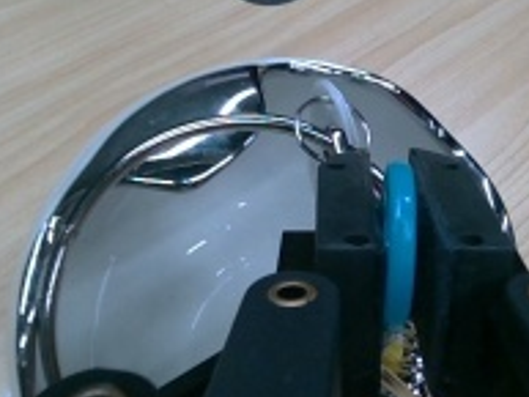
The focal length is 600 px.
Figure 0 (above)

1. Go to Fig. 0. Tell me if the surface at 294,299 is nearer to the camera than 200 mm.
Yes
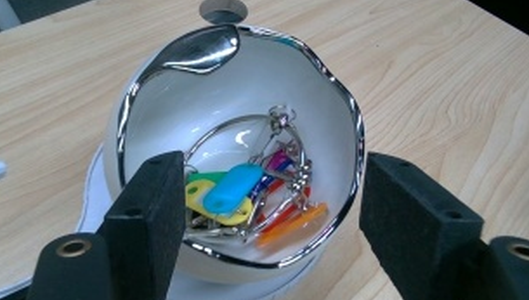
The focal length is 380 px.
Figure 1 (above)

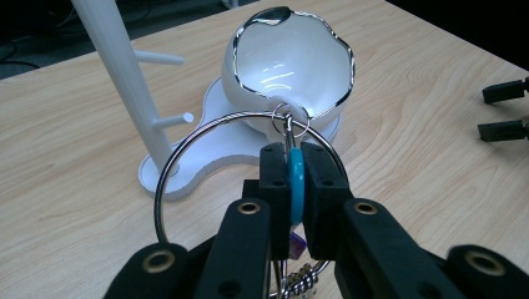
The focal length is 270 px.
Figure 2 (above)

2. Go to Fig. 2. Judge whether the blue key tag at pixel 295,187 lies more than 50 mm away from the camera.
Yes
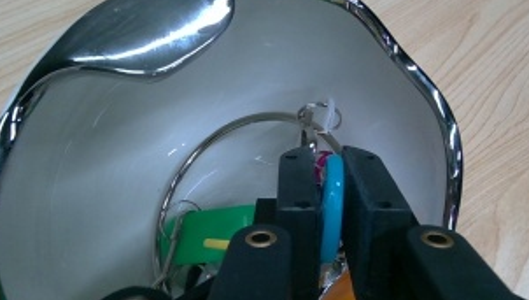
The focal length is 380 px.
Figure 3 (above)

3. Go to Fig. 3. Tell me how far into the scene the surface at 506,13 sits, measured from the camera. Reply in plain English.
I'd estimate 261 mm.
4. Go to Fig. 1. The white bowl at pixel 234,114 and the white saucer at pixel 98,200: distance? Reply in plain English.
Looks like 105 mm.
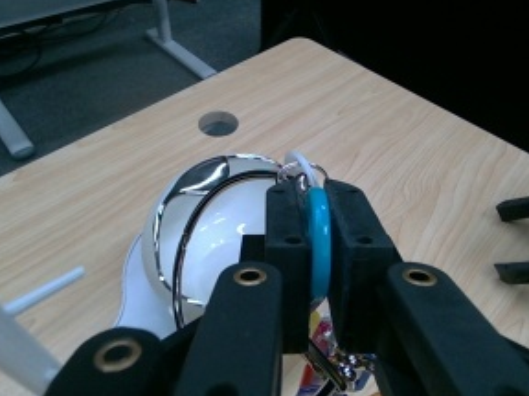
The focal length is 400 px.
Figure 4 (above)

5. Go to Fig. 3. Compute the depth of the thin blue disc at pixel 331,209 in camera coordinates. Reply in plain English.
88 mm.
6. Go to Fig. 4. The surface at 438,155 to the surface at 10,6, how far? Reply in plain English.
The distance is about 1539 mm.
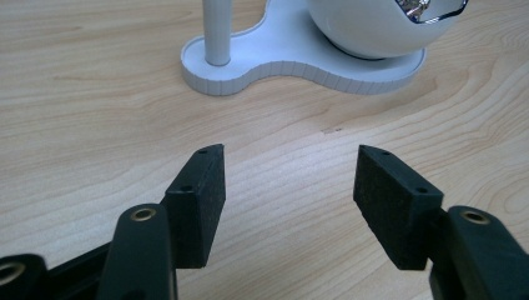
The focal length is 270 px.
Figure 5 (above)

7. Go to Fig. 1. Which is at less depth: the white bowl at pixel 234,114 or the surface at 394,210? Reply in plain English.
Should be the surface at 394,210.
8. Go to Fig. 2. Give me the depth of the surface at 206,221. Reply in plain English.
The surface at 206,221 sits about 254 mm away.
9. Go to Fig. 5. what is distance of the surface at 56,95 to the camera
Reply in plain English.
It's about 193 mm away.
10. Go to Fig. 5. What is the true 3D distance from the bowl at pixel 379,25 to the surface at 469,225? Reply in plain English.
About 171 mm.
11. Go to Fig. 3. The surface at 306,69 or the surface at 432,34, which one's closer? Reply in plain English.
The surface at 306,69, by the look of it.
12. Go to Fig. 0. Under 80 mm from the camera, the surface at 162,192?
No
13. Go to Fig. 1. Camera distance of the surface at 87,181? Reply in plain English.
Depth: 242 mm.
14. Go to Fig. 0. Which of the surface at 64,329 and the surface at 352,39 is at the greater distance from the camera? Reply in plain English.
I think the surface at 352,39.
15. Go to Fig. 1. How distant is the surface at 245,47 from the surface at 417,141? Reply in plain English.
Around 179 mm.
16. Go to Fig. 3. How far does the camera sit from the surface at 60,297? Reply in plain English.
It's roughly 97 mm from the lens.
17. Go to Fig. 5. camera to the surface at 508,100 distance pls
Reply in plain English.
Maybe 271 mm.
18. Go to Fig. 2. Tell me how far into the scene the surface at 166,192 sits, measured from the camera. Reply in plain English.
254 mm, roughly.
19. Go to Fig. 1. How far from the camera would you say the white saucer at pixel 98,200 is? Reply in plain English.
Maybe 236 mm.
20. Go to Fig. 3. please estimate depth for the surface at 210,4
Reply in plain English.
Approximately 93 mm.
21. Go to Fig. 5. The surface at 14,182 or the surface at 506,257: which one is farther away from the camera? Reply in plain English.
the surface at 14,182
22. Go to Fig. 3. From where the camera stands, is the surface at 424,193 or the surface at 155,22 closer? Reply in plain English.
The surface at 155,22, by the look of it.
